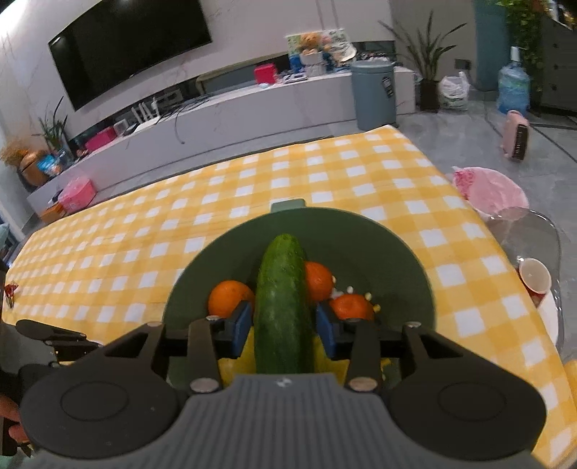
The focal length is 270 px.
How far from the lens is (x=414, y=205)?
32.5cm

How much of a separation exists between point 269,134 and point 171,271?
57.12 inches

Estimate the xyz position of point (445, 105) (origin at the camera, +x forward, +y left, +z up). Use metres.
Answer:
(1.449, -1.103, 0.964)

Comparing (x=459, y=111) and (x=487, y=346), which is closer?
(x=487, y=346)

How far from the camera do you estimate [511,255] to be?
1.504 ft

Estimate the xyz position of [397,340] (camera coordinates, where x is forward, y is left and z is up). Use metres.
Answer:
(0.094, -0.043, -0.037)

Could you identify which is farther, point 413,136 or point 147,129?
point 147,129

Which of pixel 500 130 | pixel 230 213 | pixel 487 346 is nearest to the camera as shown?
pixel 487 346

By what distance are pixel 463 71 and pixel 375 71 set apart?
3.485 ft

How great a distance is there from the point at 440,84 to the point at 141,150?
209.6cm

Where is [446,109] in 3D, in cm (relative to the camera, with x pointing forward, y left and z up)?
(148.0, -113.2, 95.2)

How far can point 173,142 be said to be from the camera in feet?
5.149

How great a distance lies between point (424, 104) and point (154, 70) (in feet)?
6.058

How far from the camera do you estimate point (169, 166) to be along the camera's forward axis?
5.502ft

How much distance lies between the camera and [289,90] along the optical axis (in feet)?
4.601

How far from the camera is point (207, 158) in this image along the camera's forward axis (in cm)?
157.5

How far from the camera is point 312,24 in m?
1.285

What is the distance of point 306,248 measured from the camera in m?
0.257

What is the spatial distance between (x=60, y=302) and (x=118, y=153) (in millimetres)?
1630

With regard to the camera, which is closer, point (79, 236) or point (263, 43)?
point (79, 236)

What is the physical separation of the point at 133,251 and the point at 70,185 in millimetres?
1994

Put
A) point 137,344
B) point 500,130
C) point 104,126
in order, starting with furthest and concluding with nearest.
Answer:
point 104,126 → point 500,130 → point 137,344

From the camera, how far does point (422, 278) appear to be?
0.549 ft
